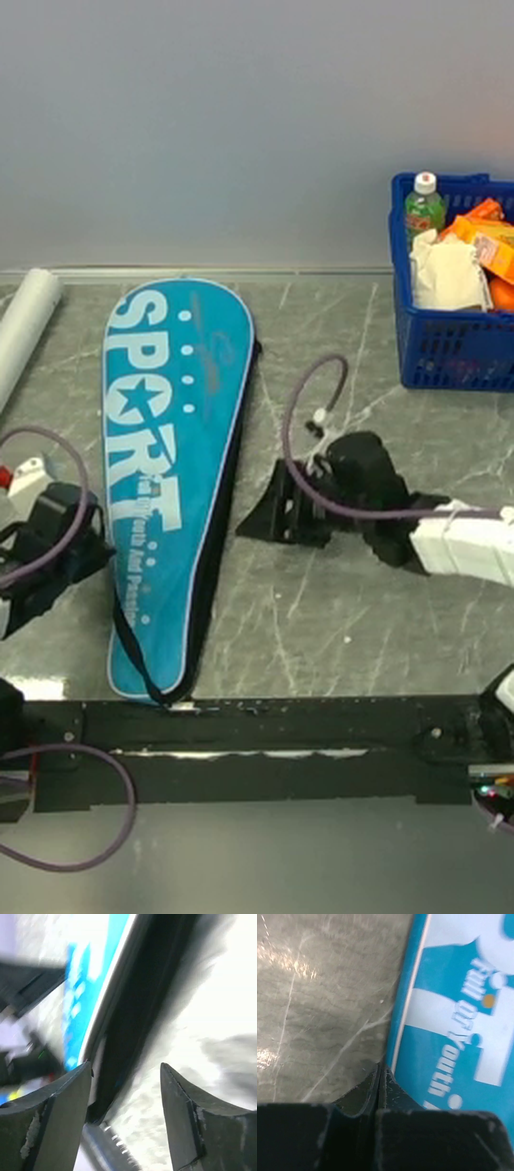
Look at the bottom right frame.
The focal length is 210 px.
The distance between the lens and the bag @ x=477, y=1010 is 0.166 metres.
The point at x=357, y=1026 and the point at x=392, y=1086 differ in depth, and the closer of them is the point at x=392, y=1086.
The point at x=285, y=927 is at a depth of 0.139 metres.
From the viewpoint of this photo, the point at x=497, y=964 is 0.166 metres away.
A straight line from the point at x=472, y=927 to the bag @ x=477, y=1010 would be 0.064 metres long.
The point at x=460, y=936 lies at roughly 0.159 metres from the camera.
